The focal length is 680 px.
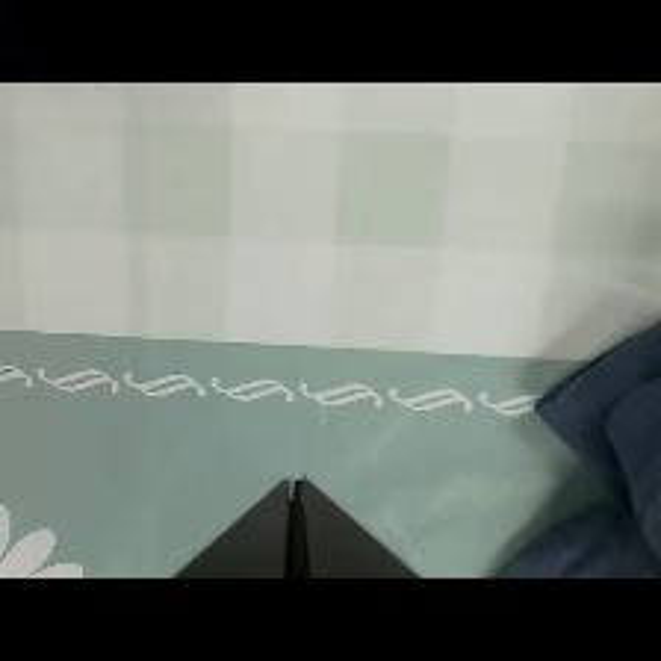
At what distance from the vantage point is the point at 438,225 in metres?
0.258

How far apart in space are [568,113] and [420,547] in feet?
0.599

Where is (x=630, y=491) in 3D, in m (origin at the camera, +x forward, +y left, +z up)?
(0.278, -0.140, -0.051)

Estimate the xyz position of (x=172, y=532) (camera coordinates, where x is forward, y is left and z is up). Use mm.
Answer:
(298, 50, -73)

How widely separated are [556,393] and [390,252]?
0.291 feet

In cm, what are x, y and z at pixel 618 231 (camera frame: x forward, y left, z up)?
(25.6, -12.5, 5.1)

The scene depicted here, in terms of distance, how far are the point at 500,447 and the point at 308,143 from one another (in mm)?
145

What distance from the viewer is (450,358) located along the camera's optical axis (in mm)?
272

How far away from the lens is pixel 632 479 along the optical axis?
0.253 meters

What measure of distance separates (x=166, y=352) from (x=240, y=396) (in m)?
0.035

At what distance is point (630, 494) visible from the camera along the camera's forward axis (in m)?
0.278

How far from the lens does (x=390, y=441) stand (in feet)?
0.926

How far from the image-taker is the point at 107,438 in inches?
11.31

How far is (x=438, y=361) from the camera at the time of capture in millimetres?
272

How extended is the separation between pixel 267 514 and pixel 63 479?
0.516ft

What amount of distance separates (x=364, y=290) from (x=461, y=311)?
0.129ft

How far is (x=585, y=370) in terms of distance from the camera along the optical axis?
27.0cm

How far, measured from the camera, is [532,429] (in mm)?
278
